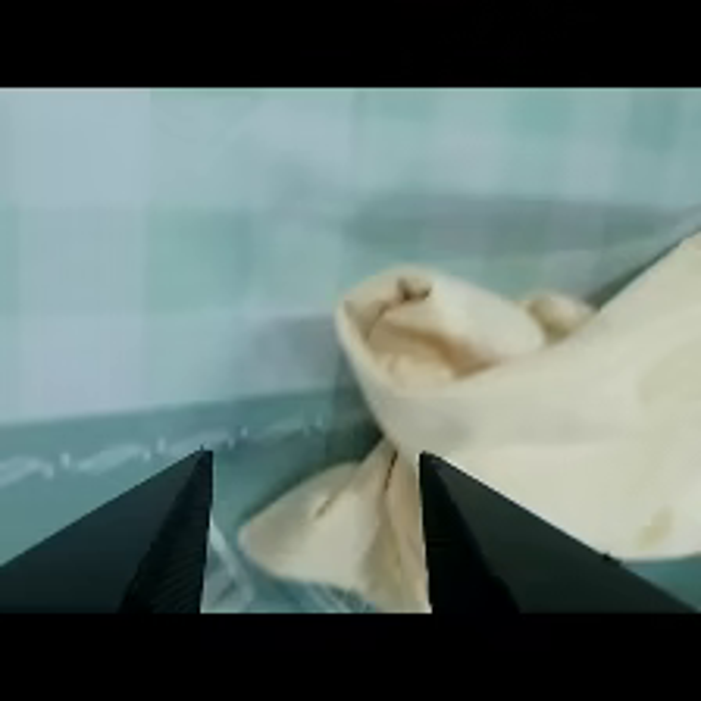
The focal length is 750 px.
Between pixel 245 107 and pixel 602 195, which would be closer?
pixel 245 107

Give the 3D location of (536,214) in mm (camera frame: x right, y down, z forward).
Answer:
(100, -71, 357)

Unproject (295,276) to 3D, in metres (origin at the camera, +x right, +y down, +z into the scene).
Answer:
(-0.012, -0.034, 0.294)

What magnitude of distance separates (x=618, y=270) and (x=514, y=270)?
8.1 cm

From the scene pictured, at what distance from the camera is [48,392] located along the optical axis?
0.835ft

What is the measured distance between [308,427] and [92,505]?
0.094 metres

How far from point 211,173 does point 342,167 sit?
0.055 meters

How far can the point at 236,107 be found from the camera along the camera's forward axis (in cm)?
26.0

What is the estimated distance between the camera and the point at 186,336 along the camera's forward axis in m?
0.276

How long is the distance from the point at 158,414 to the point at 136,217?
7.4 centimetres

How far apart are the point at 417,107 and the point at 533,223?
9.2cm

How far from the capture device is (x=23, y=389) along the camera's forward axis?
0.819ft

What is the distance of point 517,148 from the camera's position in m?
0.338

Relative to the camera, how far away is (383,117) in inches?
11.57

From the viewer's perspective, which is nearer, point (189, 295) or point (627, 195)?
point (189, 295)

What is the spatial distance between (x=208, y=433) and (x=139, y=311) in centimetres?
5.9

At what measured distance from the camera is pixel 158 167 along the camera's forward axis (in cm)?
25.1

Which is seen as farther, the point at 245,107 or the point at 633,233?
the point at 633,233

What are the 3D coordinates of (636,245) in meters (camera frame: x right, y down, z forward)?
(0.169, -0.064, 0.408)

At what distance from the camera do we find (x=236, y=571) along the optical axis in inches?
12.92

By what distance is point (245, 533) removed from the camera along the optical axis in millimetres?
322
